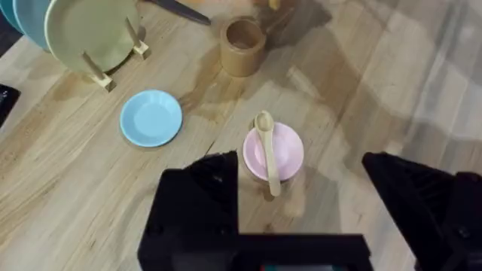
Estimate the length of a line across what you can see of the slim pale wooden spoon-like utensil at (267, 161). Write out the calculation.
True size: about 11.0 cm
Edge pixels: (262, 110), (271, 194)
Size in the image = sqrt((271 - 262)^2 + (194 - 110)^2) = 84 px
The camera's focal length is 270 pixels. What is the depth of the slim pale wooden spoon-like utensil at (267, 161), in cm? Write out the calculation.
Depth = focal length * true size / size in the image = 270 * 11.0 / 84 = 35.4 cm
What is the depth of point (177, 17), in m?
0.416
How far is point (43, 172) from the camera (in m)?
0.337
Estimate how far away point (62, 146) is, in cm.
34.8
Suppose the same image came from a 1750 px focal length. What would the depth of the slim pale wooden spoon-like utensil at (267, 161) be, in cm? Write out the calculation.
Depth = focal length * true size / size in the image = 1750 * 11.0 / 84 = 229.2 cm
